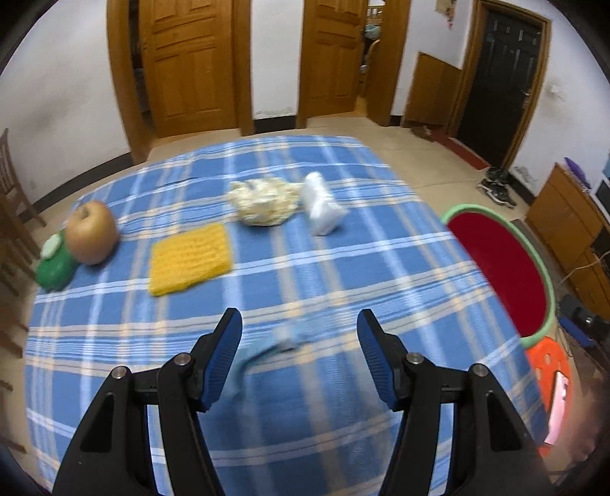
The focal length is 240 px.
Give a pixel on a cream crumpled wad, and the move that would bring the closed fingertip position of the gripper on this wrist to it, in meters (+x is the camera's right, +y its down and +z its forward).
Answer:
(263, 202), offset (-0.034, -0.079, 0.074)

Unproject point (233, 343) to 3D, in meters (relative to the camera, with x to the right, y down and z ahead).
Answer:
(-0.032, 0.043, 0.100)

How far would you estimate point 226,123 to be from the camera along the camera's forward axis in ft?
5.52

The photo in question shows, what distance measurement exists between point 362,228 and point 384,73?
2.31 m

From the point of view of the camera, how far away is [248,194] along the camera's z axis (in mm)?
210

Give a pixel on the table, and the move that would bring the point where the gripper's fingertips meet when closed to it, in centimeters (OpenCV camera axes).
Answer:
[343,267], offset (3.8, -2.1, 7.9)

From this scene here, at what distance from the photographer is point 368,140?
67.11 inches

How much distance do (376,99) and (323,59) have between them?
0.70m

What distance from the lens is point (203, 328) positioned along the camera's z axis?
0.540 ft

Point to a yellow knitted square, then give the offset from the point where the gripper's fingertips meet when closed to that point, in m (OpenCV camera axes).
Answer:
[191,260], offset (-0.097, -0.028, 0.059)

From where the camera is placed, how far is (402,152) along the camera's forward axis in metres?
1.63

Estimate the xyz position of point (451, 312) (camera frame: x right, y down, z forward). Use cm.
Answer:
(13.9, 5.6, 18.2)

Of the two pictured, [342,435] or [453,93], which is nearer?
[342,435]

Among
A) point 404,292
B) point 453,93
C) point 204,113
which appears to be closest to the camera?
point 404,292

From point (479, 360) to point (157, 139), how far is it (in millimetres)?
2408

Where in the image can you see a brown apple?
(92, 233)

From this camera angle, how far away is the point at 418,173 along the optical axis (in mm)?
1429

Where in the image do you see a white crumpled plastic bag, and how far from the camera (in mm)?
(322, 206), 220 mm

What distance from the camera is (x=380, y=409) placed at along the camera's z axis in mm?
132

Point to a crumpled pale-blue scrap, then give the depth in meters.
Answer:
(284,342), 0.150 meters

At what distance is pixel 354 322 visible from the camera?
6.91 inches

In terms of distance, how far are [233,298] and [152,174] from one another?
263 millimetres

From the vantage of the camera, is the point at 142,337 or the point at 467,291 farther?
the point at 467,291
